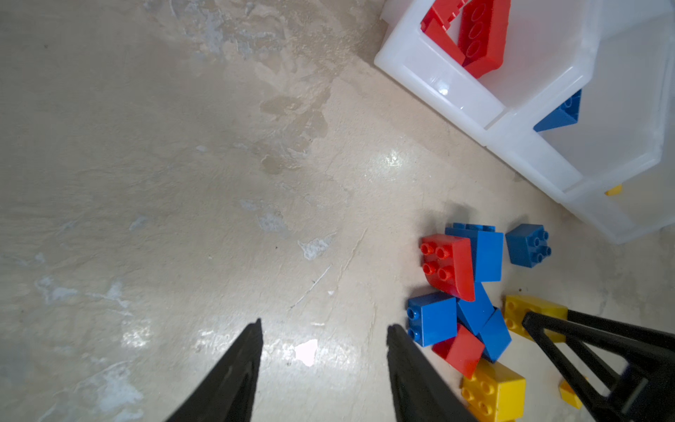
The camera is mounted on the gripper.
The straight-line distance between the tall blue brick at x=432, y=309 and the red lego at x=460, y=350 is 50 millimeters.
For the tall blue brick at x=432, y=309, the width is 43 millimeters.
